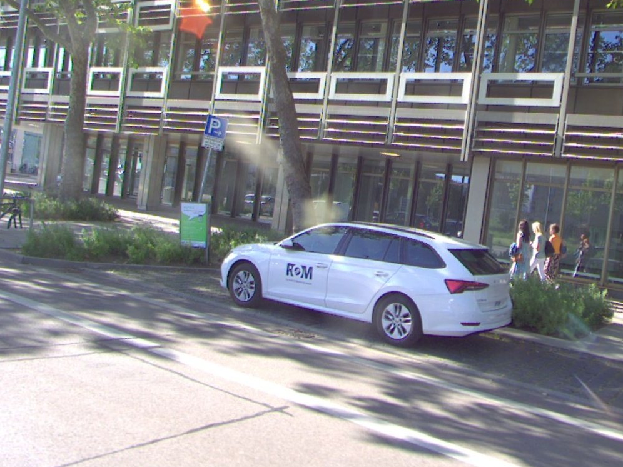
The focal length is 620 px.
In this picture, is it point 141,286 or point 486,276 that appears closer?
point 486,276

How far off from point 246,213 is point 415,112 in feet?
51.3

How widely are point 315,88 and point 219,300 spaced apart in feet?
41.0

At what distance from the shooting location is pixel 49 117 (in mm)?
28475

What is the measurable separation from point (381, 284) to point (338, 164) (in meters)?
16.8

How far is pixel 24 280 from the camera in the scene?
32.0ft

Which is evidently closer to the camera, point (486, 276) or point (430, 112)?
point (486, 276)

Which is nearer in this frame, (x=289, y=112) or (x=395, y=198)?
(x=289, y=112)

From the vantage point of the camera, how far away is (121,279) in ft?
35.9

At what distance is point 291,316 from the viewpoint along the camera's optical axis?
30.1 ft

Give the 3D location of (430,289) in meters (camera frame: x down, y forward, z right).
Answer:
(0.68, 7.58, 1.48)

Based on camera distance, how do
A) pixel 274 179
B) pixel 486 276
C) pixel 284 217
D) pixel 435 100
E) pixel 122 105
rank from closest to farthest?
1. pixel 486 276
2. pixel 435 100
3. pixel 284 217
4. pixel 122 105
5. pixel 274 179

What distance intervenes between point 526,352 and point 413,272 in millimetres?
2075

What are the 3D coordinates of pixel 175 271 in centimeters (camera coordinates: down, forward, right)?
(69, 1228, -255)

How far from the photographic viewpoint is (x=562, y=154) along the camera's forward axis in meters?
14.8

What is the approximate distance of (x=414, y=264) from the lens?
7841mm

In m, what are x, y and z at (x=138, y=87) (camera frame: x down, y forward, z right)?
(-5.85, 26.61, -7.05)

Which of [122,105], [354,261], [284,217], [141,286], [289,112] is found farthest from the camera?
[122,105]

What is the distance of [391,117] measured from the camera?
1785 centimetres

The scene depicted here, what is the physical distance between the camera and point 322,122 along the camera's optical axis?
63.6 feet

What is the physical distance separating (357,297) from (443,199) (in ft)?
45.1

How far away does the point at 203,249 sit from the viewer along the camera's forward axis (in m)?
12.8

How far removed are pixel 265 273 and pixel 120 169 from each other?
1006 inches
